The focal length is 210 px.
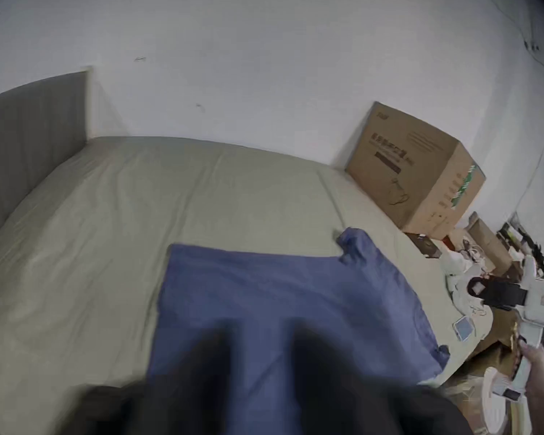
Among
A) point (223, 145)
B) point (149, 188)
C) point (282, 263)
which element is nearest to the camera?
point (282, 263)

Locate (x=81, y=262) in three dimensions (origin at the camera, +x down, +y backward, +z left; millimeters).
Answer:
(78, -276, 368)

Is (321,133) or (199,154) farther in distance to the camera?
(321,133)

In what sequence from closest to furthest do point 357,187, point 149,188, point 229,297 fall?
point 229,297
point 149,188
point 357,187

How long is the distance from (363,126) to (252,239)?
108.7cm

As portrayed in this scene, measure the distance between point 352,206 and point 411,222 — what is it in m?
0.32

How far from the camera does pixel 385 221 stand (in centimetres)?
84.9

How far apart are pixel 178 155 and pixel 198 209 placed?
378mm

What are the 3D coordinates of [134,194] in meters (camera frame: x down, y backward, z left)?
(-0.072, -0.484, 0.377)

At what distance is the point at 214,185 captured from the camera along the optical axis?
0.63 meters

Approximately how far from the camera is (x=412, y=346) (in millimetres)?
347

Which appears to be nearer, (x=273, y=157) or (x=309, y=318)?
(x=309, y=318)

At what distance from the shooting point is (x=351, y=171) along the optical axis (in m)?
1.24

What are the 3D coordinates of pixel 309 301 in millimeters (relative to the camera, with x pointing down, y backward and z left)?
(167, -388, -77)

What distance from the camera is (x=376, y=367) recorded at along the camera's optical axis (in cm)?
29.4

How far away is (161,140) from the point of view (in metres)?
0.85

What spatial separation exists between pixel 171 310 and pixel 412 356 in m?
0.51

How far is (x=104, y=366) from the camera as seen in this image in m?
0.17

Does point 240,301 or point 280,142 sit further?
point 280,142

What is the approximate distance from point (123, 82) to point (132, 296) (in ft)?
3.21

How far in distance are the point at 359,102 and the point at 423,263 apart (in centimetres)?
91.7

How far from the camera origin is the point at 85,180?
1.532 feet

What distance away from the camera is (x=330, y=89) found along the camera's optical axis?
949 mm
